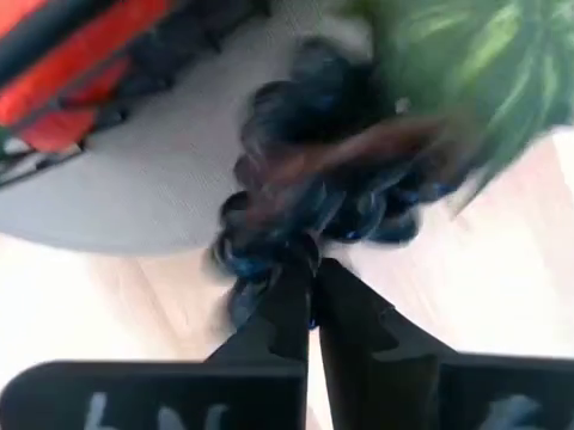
[request] Compare pixel (145, 210) with pixel (26, 385): which one is closer to the camera?
[reply] Pixel (26, 385).
[request] Could you figure out which of pixel (427, 237) and pixel (355, 403) is farther away?
[reply] Pixel (427, 237).
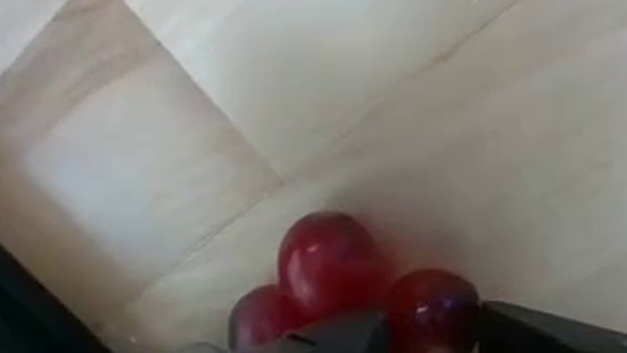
[request] Could you figure out which of pixel (406, 124) and pixel (134, 336) is farther away?
[reply] Pixel (134, 336).
